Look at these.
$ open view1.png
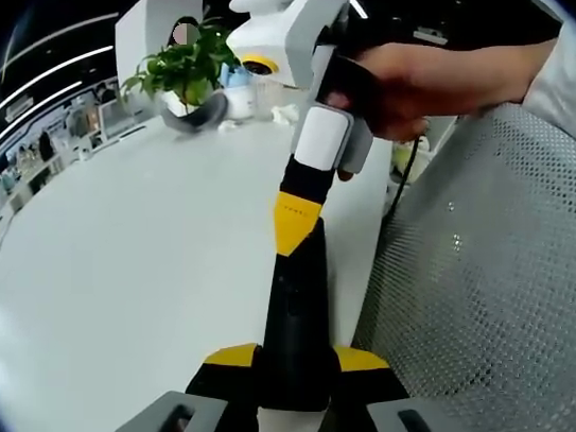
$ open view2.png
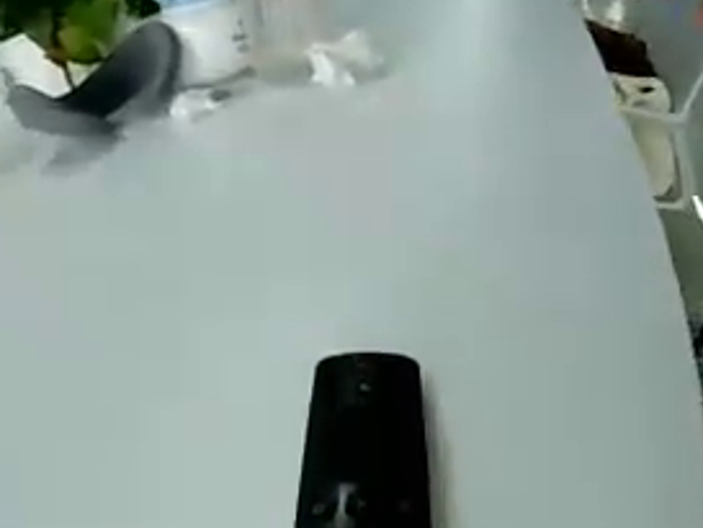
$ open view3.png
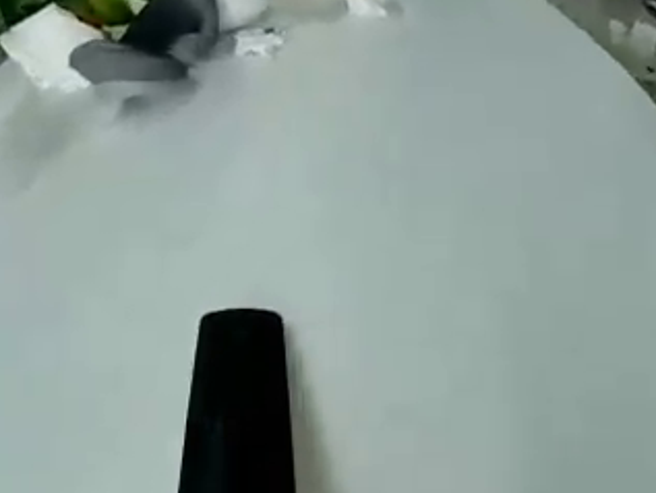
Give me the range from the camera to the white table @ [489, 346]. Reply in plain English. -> From the lens, the white table @ [489, 346] is about 178 mm away.
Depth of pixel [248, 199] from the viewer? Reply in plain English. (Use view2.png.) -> As far as I can tell, pixel [248, 199] is 322 mm from the camera.
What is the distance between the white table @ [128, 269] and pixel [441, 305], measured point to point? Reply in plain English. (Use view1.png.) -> The actual distance between the white table @ [128, 269] and pixel [441, 305] is close to 254 mm.
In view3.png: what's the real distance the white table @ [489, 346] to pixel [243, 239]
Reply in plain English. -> The segment joining the white table @ [489, 346] and pixel [243, 239] has a length of 139 mm.
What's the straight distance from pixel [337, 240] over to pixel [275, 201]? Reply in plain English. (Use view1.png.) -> The distance of pixel [337, 240] from pixel [275, 201] is about 86 mm.
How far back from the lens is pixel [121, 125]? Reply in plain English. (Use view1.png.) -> Seen from the camera, pixel [121, 125] lies at a depth of 1920 mm.
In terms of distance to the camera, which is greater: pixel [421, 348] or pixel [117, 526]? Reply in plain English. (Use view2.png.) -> From the camera's viewpoint, the farther of pixel [421, 348] and pixel [117, 526] is pixel [421, 348].
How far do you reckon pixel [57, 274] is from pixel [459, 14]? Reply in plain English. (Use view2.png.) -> The Euclidean distance from pixel [57, 274] to pixel [459, 14] measures 713 mm.
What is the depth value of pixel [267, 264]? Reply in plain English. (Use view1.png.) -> Pixel [267, 264] appears at a camera distance of 173 mm.
